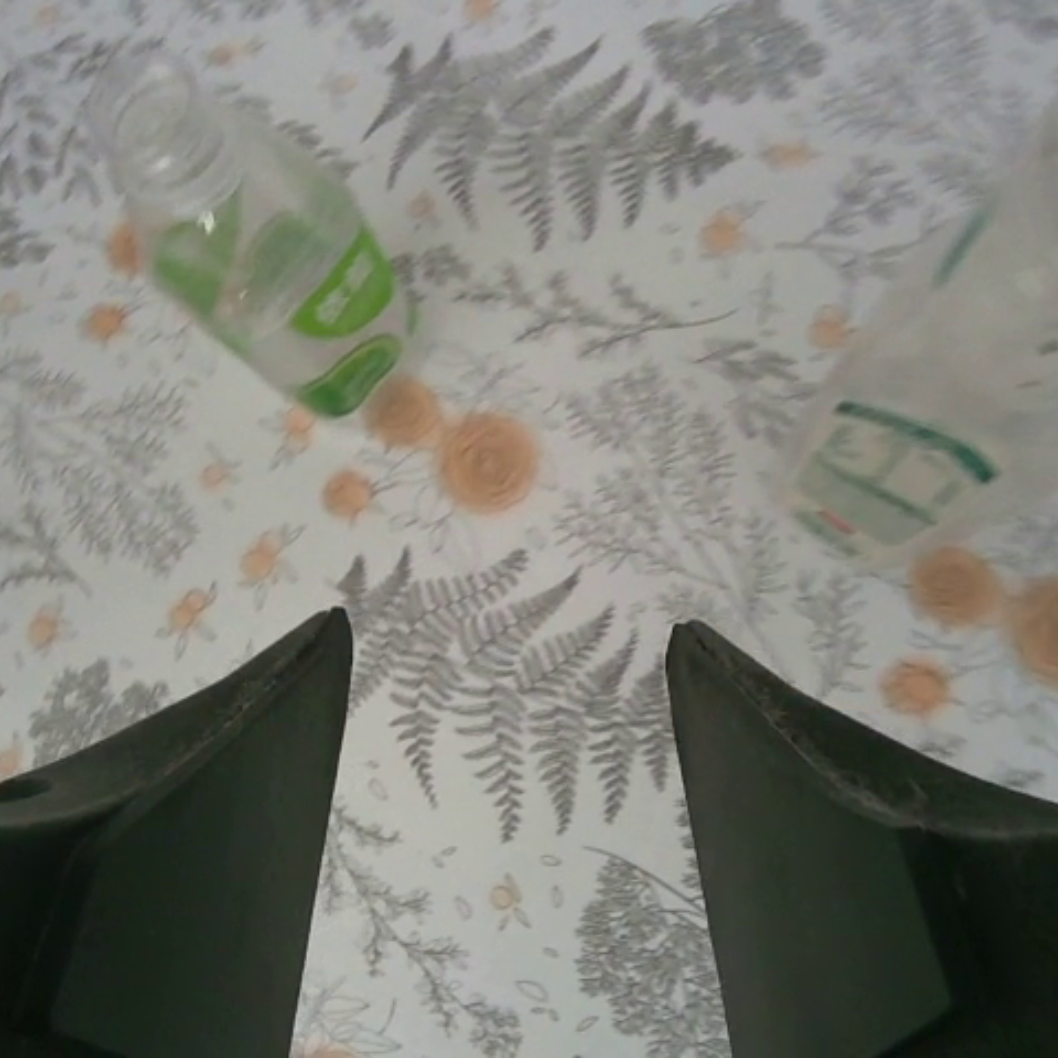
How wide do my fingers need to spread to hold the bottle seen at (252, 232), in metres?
roughly 0.056 m
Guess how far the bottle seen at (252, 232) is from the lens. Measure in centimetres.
roughly 23.1 cm
